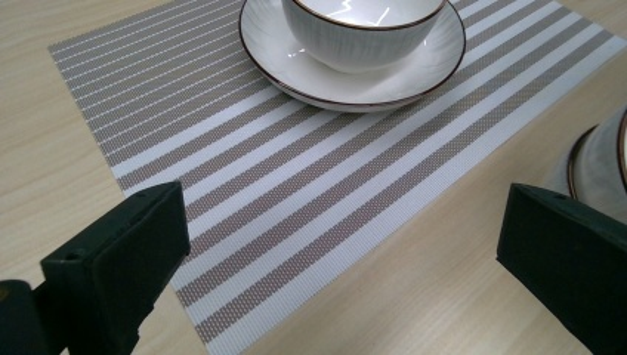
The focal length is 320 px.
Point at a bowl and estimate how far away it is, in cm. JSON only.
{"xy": [358, 34], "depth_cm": 19.3}
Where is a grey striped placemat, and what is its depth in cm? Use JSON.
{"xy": [308, 179], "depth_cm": 22.3}
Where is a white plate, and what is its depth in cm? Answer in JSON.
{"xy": [379, 90], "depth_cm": 25.5}
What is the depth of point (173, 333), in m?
0.17
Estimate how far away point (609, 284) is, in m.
0.06
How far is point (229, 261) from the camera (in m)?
0.19
